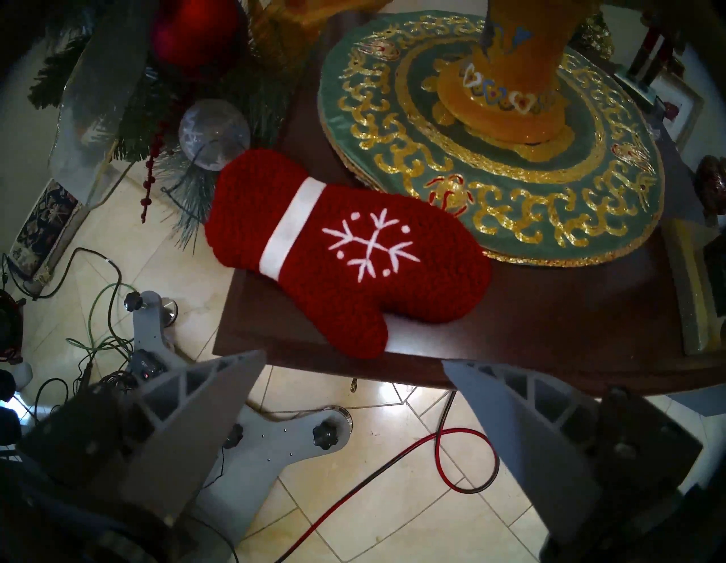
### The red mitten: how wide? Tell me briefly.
Best guess: 6.5 cm.

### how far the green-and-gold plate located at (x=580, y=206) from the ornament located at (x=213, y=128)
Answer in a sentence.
It comes to 32.7 cm.

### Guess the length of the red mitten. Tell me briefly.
around 12.2 cm

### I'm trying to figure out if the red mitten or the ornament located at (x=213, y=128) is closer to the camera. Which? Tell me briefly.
The red mitten, I think.

